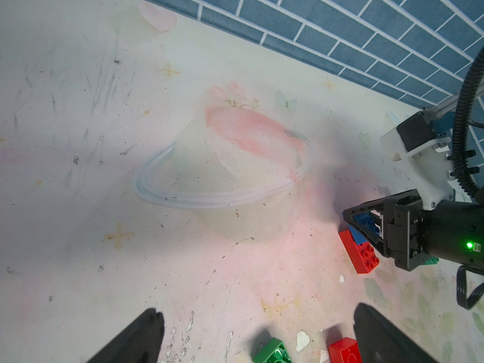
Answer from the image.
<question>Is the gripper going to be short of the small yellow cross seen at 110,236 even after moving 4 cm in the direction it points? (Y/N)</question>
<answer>Y</answer>
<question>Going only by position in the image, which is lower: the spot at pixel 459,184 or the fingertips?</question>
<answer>The fingertips are lower in the image.</answer>
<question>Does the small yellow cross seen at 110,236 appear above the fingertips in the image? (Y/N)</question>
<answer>Y.</answer>
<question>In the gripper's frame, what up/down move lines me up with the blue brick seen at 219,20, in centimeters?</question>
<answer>In the gripper's own frame, the vertical correction needed to align with the blue brick seen at 219,20 is 18.3 cm up.</answer>
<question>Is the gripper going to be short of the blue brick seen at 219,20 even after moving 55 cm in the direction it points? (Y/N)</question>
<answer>N</answer>
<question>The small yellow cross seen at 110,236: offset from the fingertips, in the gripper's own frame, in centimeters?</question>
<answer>Using the gripper's own axes, the move from the fingertips to the small yellow cross seen at 110,236 is 14.2 cm to the left, 3.4 cm down and 9.5 cm forward.</answer>
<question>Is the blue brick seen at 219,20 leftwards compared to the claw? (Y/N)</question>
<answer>Y</answer>
